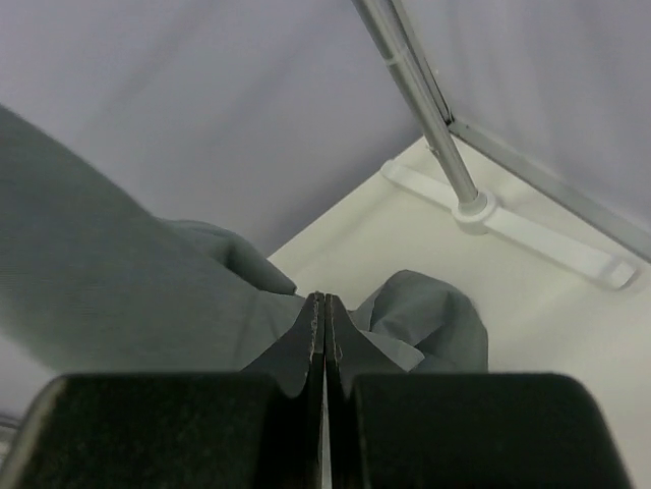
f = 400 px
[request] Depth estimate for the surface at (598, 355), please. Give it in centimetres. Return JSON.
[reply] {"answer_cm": 36.3}
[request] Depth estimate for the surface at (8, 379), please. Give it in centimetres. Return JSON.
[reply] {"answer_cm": 72.9}
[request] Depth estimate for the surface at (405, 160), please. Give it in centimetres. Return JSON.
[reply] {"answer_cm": 65.8}
